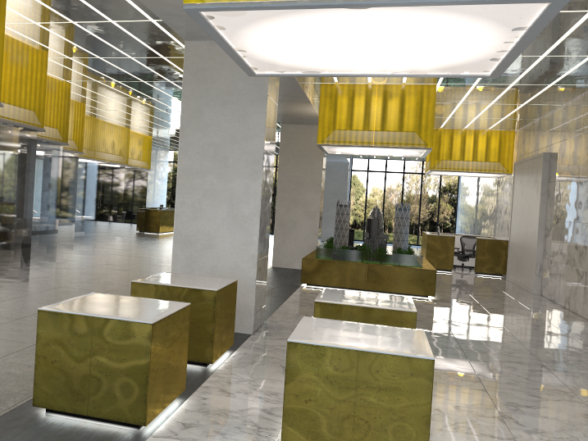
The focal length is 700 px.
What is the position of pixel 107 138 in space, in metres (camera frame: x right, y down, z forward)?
(-9.11, -4.08, 33.51)

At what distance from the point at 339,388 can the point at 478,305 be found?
14.5 metres

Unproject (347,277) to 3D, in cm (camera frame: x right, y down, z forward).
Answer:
(144, 163, 2098)

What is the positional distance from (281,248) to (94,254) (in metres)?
7.04

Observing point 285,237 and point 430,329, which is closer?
point 430,329

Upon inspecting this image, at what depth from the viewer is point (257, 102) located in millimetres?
12876

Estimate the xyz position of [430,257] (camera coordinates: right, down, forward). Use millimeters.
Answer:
(5436, 1525, 30911)

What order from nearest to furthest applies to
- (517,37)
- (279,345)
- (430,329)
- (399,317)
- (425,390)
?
1. (425,390)
2. (517,37)
3. (399,317)
4. (279,345)
5. (430,329)

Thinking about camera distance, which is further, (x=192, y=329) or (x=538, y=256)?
(x=538, y=256)

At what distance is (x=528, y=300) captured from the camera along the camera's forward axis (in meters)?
22.8

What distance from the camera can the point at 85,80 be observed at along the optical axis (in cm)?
2122

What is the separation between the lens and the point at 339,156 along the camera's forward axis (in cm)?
4348

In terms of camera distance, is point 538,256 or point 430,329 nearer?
point 430,329

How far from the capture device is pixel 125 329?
22.8 ft

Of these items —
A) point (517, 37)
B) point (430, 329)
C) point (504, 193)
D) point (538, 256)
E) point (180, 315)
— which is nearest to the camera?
point (517, 37)

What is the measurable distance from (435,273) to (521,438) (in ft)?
40.4

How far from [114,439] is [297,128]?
68.1 ft

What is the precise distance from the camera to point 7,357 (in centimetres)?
929

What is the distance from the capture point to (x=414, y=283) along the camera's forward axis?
20.8 meters

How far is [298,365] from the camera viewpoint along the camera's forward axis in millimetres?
6753

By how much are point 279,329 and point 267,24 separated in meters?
7.94

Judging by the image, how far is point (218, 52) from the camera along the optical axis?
12936 mm

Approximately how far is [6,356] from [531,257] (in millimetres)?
19874
